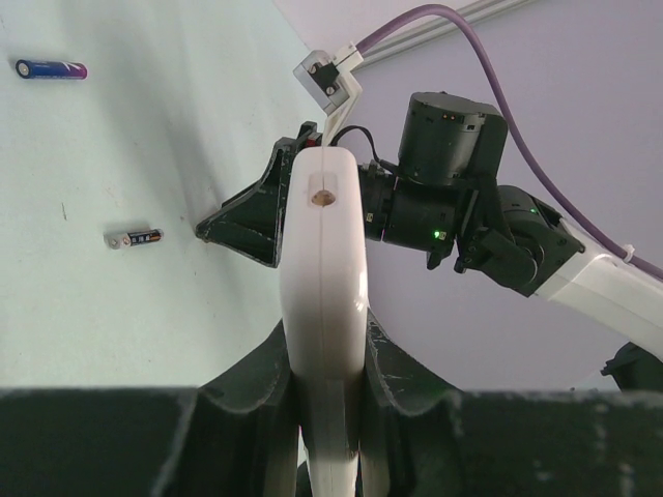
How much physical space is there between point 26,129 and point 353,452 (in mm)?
253

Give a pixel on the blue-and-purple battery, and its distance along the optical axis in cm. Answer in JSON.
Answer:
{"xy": [51, 69], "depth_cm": 24.7}

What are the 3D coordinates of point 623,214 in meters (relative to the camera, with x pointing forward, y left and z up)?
(0.719, -0.517, 0.066)

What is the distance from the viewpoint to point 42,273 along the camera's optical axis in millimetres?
220

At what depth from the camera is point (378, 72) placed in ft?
2.937

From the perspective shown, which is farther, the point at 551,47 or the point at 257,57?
the point at 551,47

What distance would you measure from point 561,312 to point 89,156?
0.777 metres

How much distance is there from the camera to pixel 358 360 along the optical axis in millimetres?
91

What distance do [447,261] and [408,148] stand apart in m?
0.572

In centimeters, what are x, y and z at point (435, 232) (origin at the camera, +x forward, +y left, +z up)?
(31.2, -7.8, 1.5)

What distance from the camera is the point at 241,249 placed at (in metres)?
0.344

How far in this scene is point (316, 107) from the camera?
794mm

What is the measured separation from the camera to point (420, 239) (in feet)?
1.045

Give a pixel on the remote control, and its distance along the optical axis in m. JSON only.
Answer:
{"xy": [326, 269], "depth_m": 0.079}

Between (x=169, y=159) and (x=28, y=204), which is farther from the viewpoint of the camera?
(x=169, y=159)

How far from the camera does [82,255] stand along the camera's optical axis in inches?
9.64

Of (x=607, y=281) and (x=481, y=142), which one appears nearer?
(x=481, y=142)

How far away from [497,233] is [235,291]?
23.9 cm

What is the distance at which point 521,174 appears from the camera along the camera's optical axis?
0.783 metres
